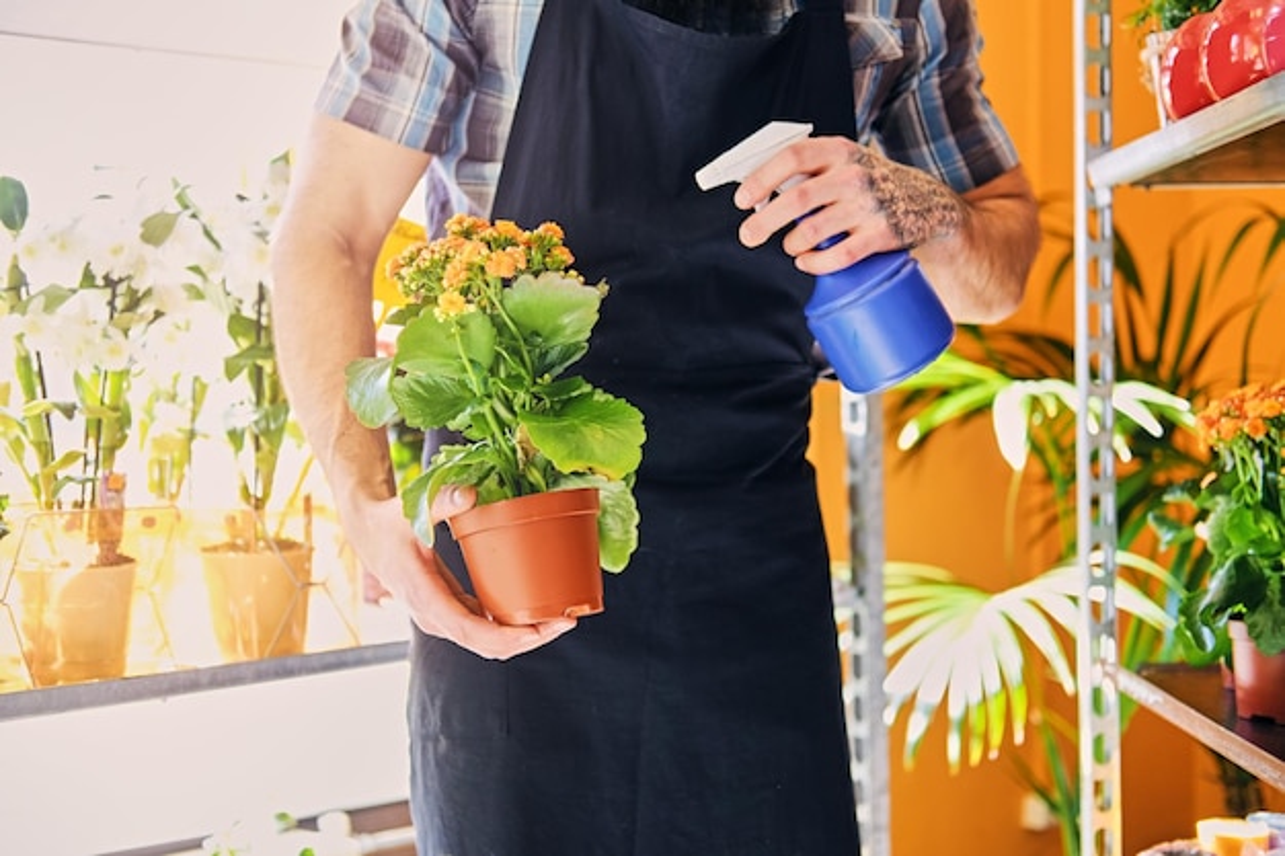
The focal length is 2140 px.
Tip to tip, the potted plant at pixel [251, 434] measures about 1.5ft.
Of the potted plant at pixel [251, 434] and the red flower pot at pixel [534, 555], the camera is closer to the red flower pot.
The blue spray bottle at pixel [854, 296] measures 0.3ft across.
